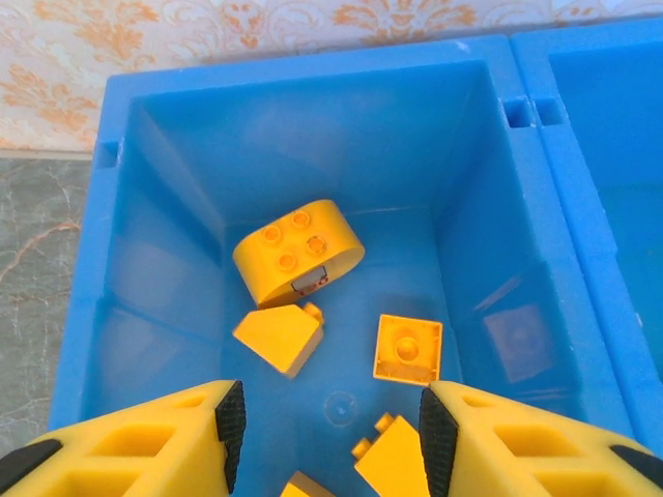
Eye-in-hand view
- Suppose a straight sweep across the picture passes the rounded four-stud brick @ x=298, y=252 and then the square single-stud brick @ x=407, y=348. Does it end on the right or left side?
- right
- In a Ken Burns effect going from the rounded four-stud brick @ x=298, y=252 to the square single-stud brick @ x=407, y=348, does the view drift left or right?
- right
